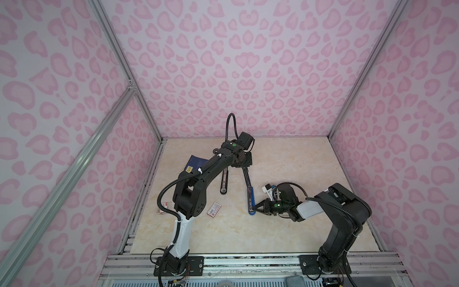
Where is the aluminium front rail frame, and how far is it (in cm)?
(378, 268), 74.6 cm
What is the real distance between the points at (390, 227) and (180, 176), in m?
0.956
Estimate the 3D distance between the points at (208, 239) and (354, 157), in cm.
93.3
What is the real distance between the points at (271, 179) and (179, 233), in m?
0.589
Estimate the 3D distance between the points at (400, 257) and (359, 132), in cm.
61.6
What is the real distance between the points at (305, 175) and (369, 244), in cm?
41.5
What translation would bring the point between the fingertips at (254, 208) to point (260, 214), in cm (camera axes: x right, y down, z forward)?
3.1, 2.6, -1.4
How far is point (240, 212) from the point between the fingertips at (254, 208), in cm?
7.1
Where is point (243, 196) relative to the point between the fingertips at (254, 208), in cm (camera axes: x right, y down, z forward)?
-4.8, -4.6, 6.0
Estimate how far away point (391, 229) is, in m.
0.808
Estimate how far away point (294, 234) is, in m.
0.831
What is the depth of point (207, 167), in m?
0.584
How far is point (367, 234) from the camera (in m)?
0.836
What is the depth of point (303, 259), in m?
0.762
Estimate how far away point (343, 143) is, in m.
1.150
